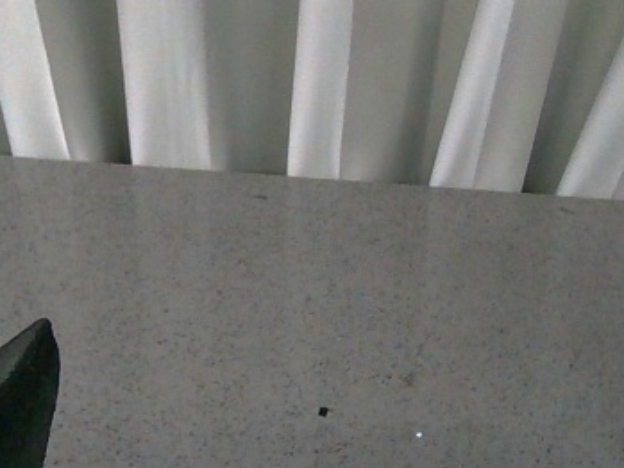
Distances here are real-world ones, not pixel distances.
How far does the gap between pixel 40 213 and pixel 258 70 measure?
0.23m

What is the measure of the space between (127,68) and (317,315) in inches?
11.06

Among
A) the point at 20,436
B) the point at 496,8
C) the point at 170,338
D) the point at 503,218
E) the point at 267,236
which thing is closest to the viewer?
the point at 20,436

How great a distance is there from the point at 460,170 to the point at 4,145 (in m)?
0.45

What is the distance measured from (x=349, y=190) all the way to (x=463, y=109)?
4.97 inches

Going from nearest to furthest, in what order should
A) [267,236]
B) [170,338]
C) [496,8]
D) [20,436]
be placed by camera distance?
1. [20,436]
2. [170,338]
3. [496,8]
4. [267,236]

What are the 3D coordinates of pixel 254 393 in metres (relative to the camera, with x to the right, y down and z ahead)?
(-0.036, 0.100, 0.452)

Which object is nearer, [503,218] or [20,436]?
[20,436]

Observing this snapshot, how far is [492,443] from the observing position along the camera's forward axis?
430 mm

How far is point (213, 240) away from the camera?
58.6cm

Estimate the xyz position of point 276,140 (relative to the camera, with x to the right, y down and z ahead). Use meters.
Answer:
(-0.034, -0.090, 0.675)

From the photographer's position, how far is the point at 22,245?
1.870ft

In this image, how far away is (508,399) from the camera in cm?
45.9

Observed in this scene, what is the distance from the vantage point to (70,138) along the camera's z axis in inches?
25.99

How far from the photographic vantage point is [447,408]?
1.476 feet

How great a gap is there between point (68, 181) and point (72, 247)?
0.358 feet

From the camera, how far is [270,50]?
623 mm

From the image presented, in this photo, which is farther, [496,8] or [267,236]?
[267,236]

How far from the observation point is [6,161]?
68.0 cm

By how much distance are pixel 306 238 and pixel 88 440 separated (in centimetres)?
24.8

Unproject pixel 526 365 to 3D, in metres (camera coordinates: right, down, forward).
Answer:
(0.142, 0.087, 0.484)

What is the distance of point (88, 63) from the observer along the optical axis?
24.93 inches

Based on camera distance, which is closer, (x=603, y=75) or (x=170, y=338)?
(x=170, y=338)
